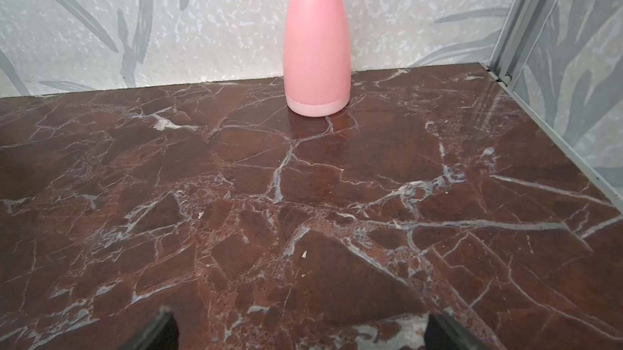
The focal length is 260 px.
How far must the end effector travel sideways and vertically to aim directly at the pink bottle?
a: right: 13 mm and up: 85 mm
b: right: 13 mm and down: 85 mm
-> a
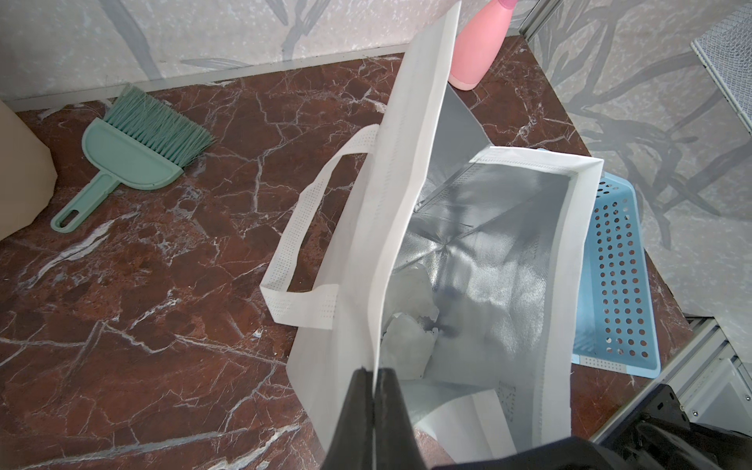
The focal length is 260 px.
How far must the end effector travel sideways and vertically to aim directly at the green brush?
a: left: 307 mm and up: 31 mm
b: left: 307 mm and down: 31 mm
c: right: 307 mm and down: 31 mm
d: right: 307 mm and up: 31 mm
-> a
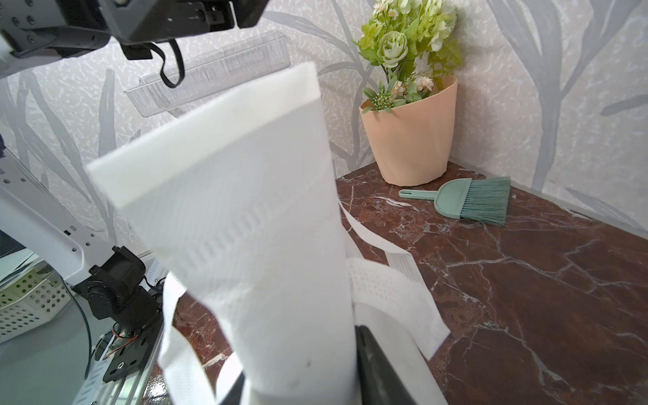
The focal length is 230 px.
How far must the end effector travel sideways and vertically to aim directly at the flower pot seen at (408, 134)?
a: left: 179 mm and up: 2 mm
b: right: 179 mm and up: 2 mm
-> b
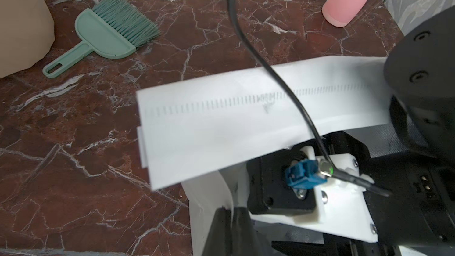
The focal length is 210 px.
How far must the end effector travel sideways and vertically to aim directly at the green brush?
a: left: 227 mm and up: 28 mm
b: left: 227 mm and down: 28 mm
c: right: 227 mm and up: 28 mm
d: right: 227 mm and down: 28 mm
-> a
